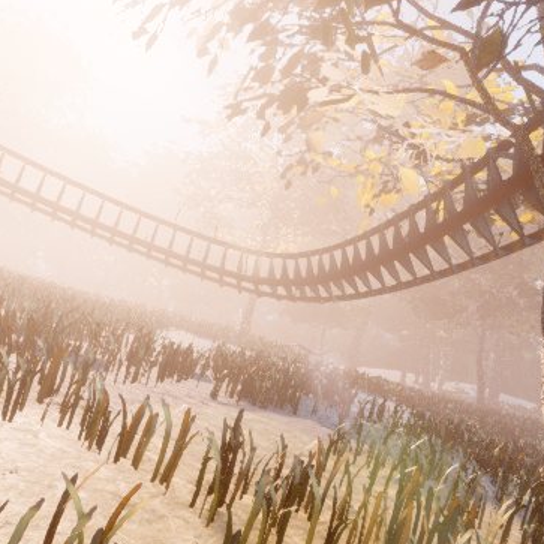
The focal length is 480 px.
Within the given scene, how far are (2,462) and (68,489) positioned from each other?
9.46 feet

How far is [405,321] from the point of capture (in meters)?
73.2

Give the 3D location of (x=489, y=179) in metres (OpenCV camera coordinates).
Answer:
(4.60, -1.92, 10.19)

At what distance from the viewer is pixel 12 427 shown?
674cm

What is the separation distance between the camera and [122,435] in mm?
6584

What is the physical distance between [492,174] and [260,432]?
7.63 meters

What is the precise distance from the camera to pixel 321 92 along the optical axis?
8.69 meters

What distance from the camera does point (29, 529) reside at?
4.39 metres

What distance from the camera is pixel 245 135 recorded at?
42.5 meters

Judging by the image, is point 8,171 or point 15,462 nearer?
point 15,462

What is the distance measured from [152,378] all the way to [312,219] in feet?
98.2

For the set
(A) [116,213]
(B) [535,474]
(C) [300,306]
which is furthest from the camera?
(A) [116,213]

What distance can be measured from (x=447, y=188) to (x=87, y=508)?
10689 millimetres

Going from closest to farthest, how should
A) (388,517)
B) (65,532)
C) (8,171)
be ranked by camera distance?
(65,532) → (388,517) → (8,171)

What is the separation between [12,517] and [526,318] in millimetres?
50996

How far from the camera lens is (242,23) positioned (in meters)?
8.11

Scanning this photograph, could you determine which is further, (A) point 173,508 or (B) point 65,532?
(A) point 173,508

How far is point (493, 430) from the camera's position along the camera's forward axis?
104 ft

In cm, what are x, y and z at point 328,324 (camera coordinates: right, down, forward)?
(677, 637, 5578)

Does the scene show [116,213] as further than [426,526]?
Yes

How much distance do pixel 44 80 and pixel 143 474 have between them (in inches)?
2501

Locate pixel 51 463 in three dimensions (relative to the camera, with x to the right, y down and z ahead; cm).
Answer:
(-277, 244, 595)

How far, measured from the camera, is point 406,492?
5.99m
